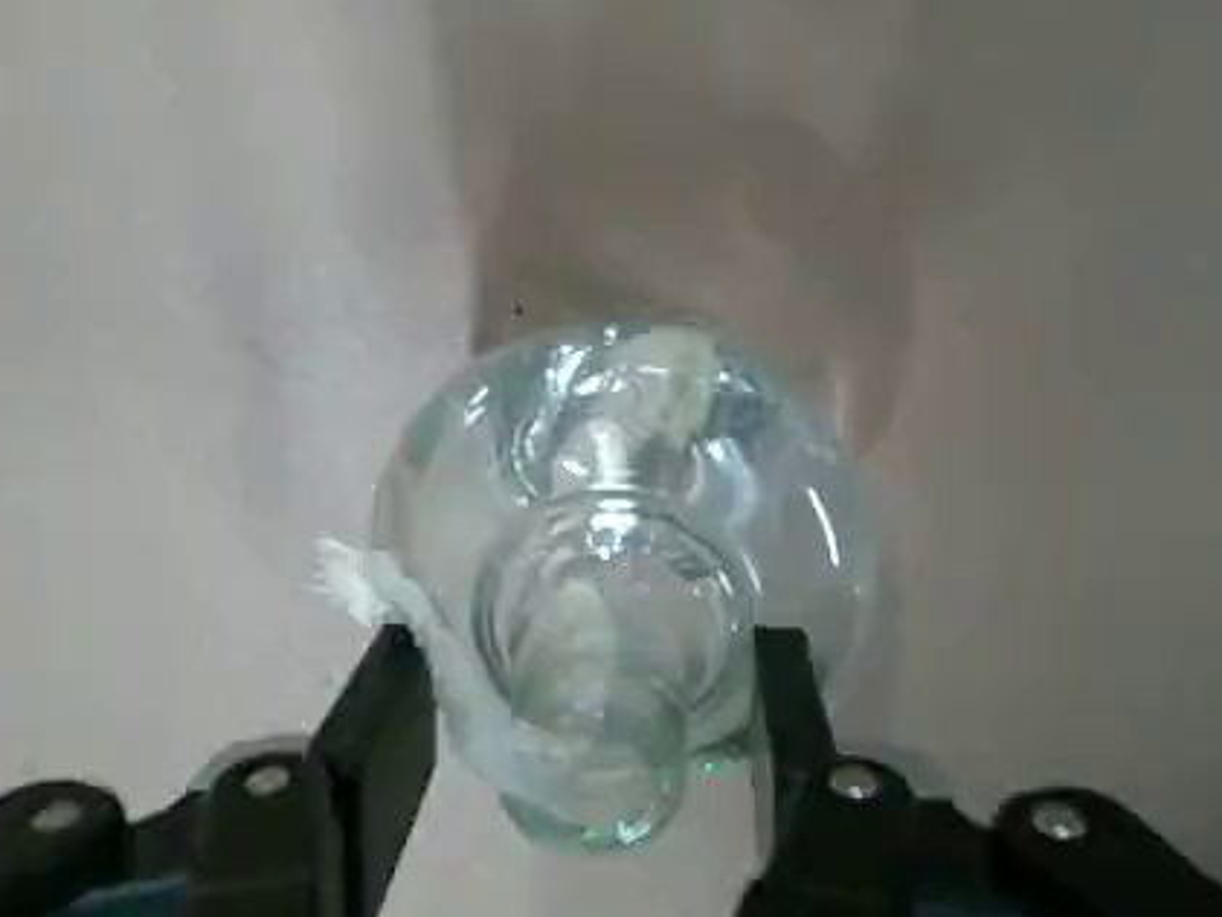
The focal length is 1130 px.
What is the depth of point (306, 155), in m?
0.200
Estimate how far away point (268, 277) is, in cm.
20.8
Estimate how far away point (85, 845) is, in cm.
9.9
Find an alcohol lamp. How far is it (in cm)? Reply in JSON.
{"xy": [613, 578], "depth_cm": 15.8}
